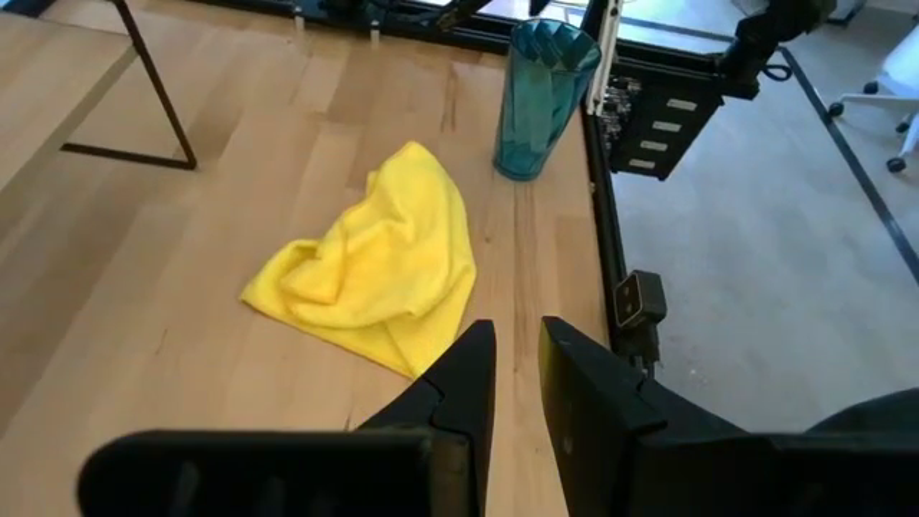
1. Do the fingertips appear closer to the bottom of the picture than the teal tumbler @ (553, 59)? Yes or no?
Yes
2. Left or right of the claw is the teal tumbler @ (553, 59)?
Right
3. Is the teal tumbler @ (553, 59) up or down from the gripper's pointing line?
Up
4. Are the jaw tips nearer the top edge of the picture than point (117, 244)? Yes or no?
No
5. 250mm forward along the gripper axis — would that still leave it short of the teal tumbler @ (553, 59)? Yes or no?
Yes
